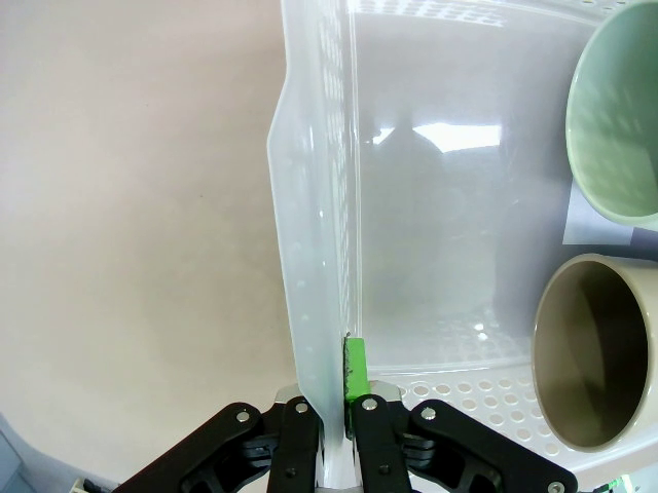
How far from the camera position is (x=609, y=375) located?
0.524ft

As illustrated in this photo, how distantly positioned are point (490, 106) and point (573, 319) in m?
0.122

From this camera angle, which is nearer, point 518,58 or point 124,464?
point 518,58

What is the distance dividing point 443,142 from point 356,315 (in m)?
0.099

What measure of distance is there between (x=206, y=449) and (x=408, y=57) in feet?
0.532

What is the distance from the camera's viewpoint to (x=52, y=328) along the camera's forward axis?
227 millimetres

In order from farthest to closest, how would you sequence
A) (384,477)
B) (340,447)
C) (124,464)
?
(124,464) > (340,447) > (384,477)

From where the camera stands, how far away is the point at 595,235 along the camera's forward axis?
17.8cm

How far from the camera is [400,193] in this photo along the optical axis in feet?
0.546

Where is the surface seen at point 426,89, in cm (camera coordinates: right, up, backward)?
(4.3, 7.1, -15.0)

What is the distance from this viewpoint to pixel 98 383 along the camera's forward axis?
0.244 m

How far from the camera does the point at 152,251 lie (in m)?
0.189

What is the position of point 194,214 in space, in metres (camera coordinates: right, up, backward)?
(-0.067, 0.019, -0.178)

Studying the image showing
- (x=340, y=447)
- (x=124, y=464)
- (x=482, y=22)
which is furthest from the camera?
(x=124, y=464)

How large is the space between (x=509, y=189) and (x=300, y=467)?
15.1 cm

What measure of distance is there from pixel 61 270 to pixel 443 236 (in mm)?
236

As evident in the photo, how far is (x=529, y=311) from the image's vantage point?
0.191 meters

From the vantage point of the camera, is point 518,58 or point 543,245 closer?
point 518,58

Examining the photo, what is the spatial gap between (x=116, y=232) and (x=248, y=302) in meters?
0.086

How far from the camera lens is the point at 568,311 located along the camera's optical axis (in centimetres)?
17.3

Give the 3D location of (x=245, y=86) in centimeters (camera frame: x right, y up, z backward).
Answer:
(-3.7, 7.3, -15.1)

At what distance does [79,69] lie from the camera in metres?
0.150

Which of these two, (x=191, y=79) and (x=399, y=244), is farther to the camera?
(x=399, y=244)
